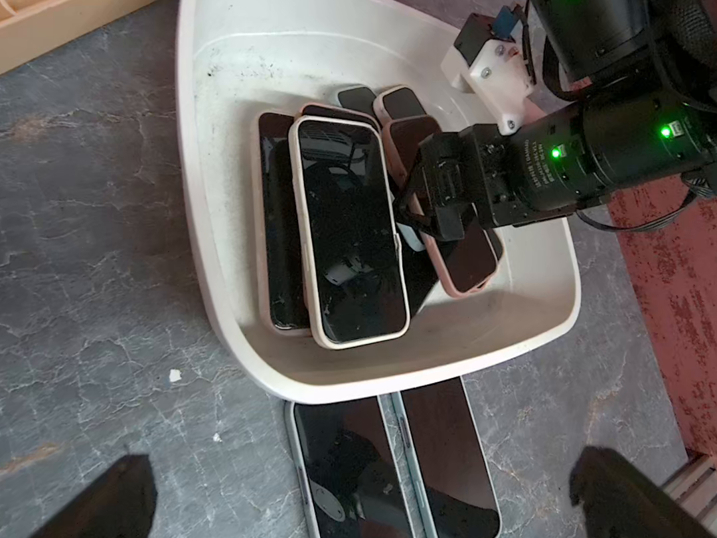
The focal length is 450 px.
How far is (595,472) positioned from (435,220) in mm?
221

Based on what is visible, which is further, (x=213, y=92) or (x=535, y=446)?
(x=535, y=446)

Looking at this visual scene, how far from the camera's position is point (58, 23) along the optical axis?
25.6 centimetres

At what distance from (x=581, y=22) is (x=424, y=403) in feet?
0.894

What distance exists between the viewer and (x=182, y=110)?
23.1 cm

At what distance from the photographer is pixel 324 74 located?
0.398 metres

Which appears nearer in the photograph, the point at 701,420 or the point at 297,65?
the point at 297,65

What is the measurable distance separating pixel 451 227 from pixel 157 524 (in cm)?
23.4

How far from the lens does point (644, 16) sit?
203mm

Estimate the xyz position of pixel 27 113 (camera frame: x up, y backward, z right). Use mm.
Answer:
(87, -262, -196)

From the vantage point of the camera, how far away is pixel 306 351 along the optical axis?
312 mm

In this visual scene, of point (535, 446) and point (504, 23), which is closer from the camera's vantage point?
point (504, 23)

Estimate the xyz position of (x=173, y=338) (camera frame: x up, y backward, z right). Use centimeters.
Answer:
(-3.8, -28.2, -11.3)

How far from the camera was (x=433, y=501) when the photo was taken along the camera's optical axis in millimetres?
352

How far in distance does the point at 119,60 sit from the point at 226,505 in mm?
278

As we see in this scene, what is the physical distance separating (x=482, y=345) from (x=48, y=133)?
32.0cm

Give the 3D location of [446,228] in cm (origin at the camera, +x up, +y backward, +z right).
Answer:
(2.7, -30.1, 6.0)

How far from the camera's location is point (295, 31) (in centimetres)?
35.4

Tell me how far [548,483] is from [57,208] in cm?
45.8

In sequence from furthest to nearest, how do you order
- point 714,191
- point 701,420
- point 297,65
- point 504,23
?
point 701,420
point 297,65
point 504,23
point 714,191

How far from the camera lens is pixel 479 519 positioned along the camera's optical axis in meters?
0.372

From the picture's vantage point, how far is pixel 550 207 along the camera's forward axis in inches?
11.33

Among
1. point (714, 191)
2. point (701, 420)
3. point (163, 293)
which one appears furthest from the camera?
point (701, 420)
